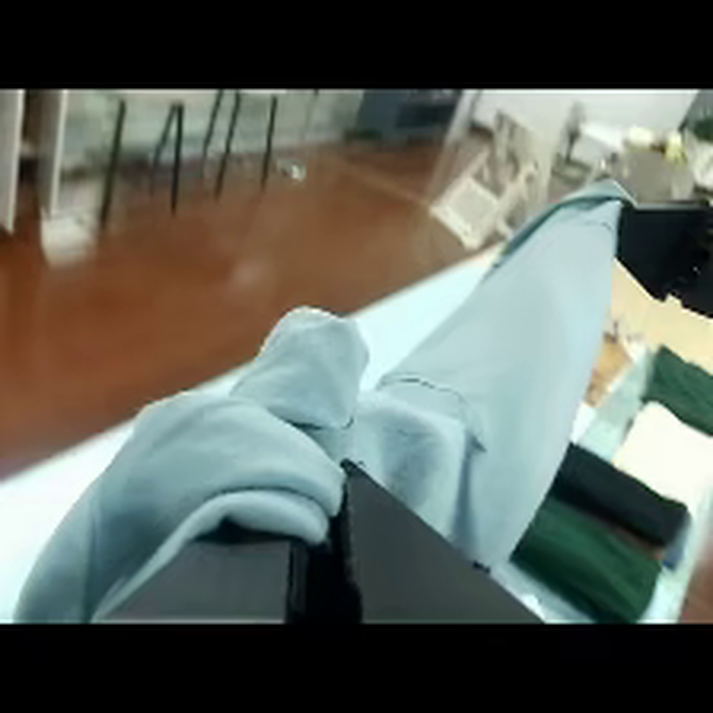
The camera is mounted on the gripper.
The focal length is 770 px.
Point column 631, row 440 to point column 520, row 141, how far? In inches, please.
Estimated: 139 in.
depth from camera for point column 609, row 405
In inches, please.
About 66 in.
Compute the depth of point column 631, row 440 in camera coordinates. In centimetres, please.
About 158 cm from the camera.
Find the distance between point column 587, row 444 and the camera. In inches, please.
About 60 in.
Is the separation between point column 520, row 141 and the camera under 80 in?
no
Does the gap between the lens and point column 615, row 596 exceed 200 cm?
no
